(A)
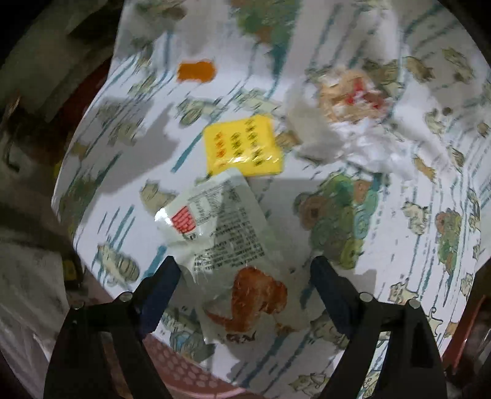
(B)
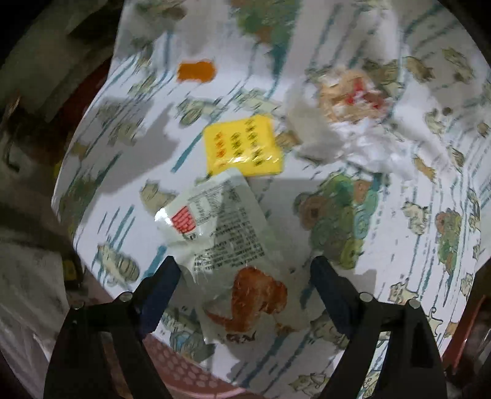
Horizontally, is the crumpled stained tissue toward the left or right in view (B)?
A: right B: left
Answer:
A
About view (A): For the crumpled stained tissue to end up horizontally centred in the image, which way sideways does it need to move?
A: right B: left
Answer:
B
